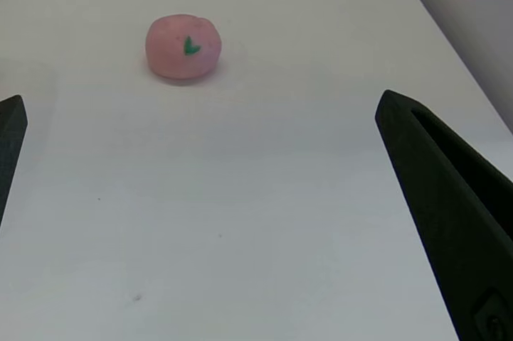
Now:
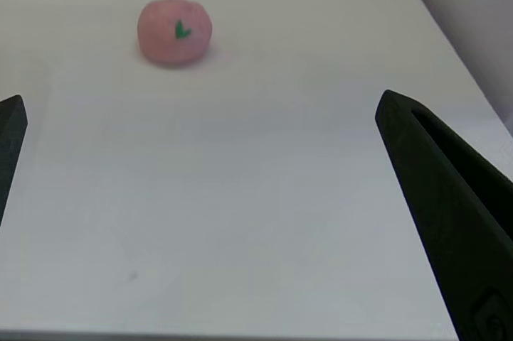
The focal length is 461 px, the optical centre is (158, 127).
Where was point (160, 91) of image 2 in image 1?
[168, 107]
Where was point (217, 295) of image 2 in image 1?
[225, 319]
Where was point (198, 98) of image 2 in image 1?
[206, 114]
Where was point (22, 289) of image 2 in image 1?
[23, 309]
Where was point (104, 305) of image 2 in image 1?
[108, 328]
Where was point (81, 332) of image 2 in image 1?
out of view
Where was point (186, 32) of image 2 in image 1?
[195, 48]
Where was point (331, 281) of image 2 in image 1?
[344, 307]
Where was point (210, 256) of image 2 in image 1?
[218, 279]
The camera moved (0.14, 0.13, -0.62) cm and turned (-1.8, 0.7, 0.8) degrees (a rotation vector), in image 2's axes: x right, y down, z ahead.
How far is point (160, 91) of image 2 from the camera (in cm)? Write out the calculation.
Match in image 1: (168, 107)
Lens distortion: small
Corrected for the turn = (168, 107) rotated by (1.8, -0.7, -0.8) degrees = (162, 92)
Shift in x = 162 - 160 = 2 px, too small to triangulate
Depth by eye ≈ 37.1 cm
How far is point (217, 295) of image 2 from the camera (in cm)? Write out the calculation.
Match in image 1: (225, 319)
Lens distortion: small
Corrected for the turn = (225, 319) rotated by (1.8, -0.7, -0.8) degrees = (221, 301)
Shift in y = 301 - 295 = 6 px, too small to triangulate
Depth by eye ≈ 25.4 cm
